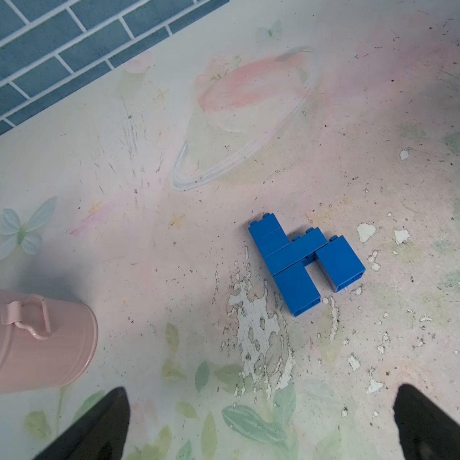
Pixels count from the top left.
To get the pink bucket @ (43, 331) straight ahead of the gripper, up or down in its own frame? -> down
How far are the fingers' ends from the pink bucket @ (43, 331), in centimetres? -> 26.2
